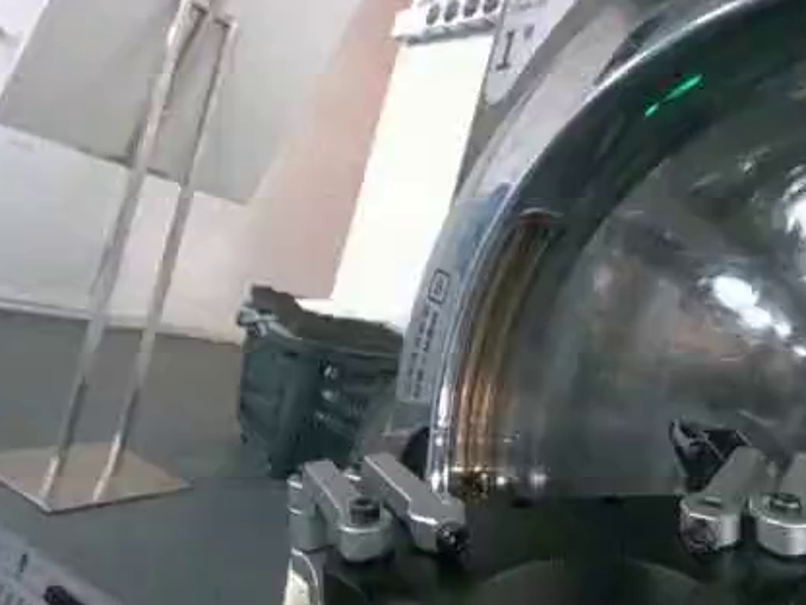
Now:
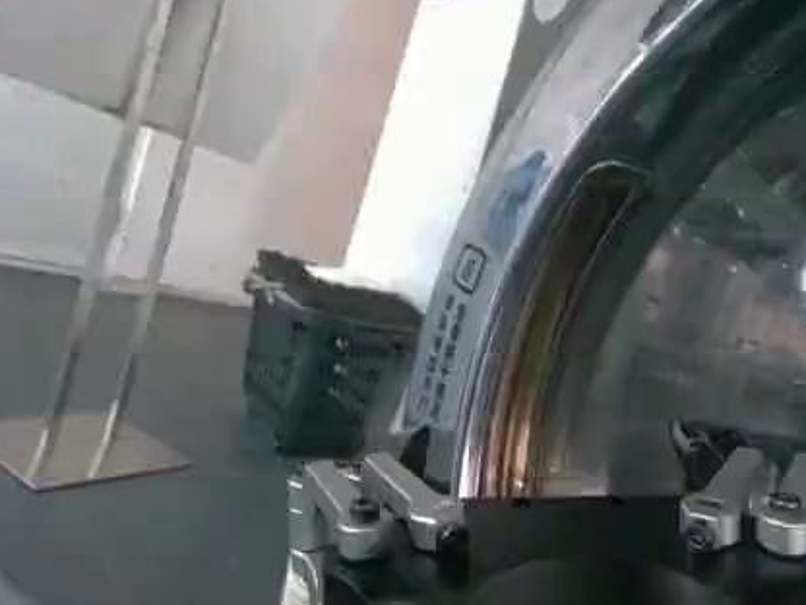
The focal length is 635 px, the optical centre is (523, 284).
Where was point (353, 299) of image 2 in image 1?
[340, 329]
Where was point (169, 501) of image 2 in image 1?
[172, 520]
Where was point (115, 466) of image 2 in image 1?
[119, 490]
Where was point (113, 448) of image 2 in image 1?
[117, 475]
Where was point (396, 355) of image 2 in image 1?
[382, 381]
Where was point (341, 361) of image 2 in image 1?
[331, 388]
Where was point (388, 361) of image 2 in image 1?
[375, 386]
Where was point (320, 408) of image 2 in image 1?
[310, 432]
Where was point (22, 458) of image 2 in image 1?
[34, 484]
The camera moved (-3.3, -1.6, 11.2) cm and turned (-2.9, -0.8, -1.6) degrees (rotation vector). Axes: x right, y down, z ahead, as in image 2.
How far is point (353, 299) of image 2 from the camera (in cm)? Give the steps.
Match in image 1: (340, 329)
Lens distortion: small
With the camera's turn undone = (340, 329) rotated by (2.9, 0.8, 1.6) degrees = (349, 292)
Parallax in y = 292 − 299 = -7 px, too small to triangulate
Estimated depth ≈ 157.9 cm
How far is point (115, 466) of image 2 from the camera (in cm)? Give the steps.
Match in image 1: (119, 490)
Lens distortion: small
With the camera's turn undone = (119, 490) rotated by (2.9, 0.8, 1.6) degrees = (132, 443)
Parallax in y = 443 − 466 = -23 px
Pixels from centre = 443 − 284 = 159 px
Depth = (focal length × move down − pixels from centre × move ahead) / parallax = (635 × (-1.6) − 159 × 11.2) / (-23) = (-1016 − 1780.8) / (-23) = -2796.8 / (-23) = 121.6 cm
